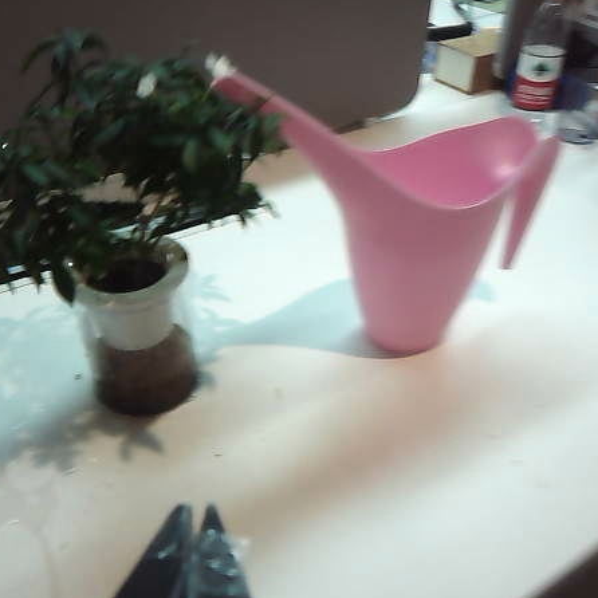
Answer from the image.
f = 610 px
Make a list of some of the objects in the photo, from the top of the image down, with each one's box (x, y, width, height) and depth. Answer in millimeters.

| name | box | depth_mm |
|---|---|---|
| small cardboard box | [433, 29, 67, 65] | 1210 |
| pink watering can | [213, 66, 346, 287] | 489 |

